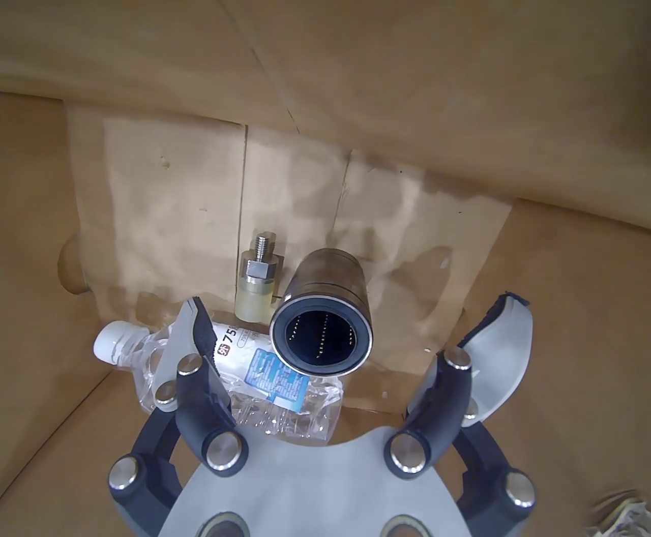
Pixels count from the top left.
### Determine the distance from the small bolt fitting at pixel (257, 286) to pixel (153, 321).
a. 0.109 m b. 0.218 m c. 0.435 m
a. 0.109 m

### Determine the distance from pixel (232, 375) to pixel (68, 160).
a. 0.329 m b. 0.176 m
b. 0.176 m

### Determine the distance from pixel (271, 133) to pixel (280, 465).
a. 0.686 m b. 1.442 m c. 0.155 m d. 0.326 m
c. 0.155 m

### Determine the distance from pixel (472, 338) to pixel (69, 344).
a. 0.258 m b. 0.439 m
a. 0.258 m

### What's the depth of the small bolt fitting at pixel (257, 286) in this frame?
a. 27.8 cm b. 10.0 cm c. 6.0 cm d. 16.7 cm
d. 16.7 cm

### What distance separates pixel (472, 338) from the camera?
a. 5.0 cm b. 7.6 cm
b. 7.6 cm

